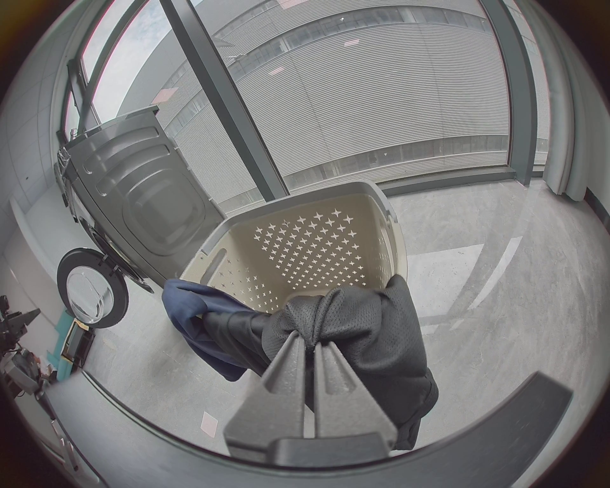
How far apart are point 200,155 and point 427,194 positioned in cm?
137.2

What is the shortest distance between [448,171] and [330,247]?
902 millimetres

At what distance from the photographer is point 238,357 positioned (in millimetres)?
218

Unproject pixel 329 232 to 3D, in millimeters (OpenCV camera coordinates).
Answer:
(55, -24, 373)

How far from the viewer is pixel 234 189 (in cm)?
103.8

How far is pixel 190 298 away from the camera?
202 mm

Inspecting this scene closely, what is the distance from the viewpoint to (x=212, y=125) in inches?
29.27

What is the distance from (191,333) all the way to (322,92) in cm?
96.1

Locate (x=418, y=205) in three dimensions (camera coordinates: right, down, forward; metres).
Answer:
(0.546, -0.185, 0.688)

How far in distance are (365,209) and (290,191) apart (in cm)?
79.2

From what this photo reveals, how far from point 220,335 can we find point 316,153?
0.89 metres

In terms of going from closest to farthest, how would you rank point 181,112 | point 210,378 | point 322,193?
point 322,193, point 210,378, point 181,112

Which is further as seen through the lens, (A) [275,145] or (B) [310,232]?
(A) [275,145]

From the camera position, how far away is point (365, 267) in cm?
41.7

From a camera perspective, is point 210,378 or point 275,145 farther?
point 275,145

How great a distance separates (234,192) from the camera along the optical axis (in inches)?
41.43

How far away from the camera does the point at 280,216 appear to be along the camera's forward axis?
37.2cm

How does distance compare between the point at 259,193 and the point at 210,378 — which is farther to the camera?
the point at 259,193

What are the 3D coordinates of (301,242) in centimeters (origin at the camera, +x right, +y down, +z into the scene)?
(-1.0, -0.1, 41.6)

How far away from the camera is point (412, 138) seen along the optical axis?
65.8 cm

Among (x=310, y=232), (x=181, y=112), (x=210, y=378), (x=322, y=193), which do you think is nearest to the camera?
(x=322, y=193)

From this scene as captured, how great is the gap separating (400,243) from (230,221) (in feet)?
1.25

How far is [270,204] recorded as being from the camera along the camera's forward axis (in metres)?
0.36
